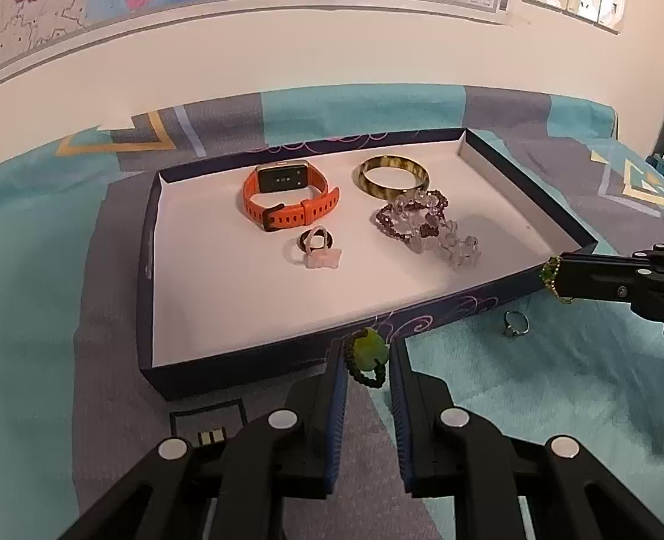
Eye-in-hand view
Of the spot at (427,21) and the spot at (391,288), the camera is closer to the spot at (391,288).
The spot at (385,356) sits 12.3 cm from the camera.
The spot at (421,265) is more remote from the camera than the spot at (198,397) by 6.6 cm.
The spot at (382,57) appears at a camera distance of 36.2 cm.
